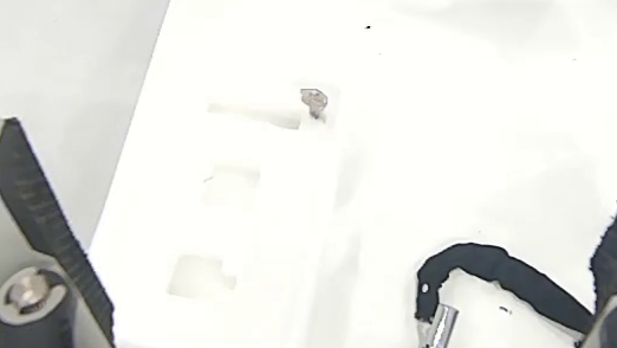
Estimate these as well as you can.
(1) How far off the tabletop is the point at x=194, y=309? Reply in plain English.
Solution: Its height is 3.4 cm.
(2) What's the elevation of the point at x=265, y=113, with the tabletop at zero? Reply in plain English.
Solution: Its height is 2.8 cm.
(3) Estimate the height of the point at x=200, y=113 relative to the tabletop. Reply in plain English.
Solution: Its height is 2.8 cm.
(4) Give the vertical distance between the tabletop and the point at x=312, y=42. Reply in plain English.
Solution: It's 0.0 cm up.
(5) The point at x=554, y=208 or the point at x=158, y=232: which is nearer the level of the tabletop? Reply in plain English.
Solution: It's the point at x=554, y=208.
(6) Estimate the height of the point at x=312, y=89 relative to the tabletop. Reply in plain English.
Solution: It's 3.3 cm up.
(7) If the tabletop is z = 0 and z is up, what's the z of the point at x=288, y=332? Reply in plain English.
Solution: It's 3.8 cm up.
